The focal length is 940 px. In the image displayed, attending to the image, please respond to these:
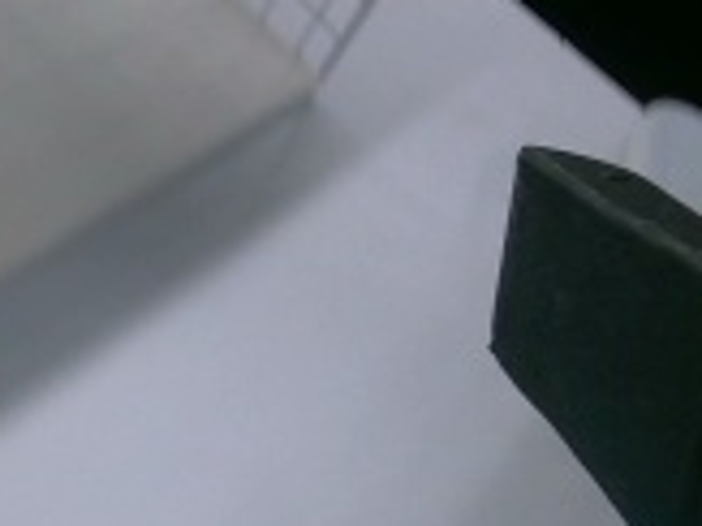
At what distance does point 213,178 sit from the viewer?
1.344 ft

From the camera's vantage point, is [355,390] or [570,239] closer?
[570,239]

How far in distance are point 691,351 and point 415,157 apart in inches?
15.76

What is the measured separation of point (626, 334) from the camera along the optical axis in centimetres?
9.6

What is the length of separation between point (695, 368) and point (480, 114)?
453mm

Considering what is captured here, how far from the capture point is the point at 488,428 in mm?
408

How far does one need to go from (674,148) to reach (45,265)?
0.30m

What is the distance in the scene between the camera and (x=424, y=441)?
1.271 ft

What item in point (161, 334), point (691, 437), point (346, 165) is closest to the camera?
point (691, 437)

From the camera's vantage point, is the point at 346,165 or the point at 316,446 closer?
the point at 316,446

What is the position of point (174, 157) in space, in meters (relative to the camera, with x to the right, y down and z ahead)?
(-0.075, -0.045, 0.391)

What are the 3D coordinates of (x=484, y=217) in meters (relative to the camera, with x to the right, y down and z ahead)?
(0.063, -0.023, 0.481)

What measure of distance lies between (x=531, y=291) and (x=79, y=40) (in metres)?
0.33

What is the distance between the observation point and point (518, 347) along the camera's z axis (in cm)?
11.8

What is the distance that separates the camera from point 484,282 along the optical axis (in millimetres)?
456

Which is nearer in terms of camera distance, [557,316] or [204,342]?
[557,316]

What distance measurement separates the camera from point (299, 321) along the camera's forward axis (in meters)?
0.39

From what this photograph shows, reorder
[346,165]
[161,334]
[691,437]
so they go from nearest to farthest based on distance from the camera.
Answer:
[691,437] < [161,334] < [346,165]

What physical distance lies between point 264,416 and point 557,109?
29.5 cm

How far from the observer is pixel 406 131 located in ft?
1.62

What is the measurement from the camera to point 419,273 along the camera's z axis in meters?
0.44

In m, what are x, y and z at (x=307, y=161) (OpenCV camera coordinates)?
(-0.022, -0.048, 0.444)

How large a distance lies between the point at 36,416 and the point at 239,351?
8.7 centimetres
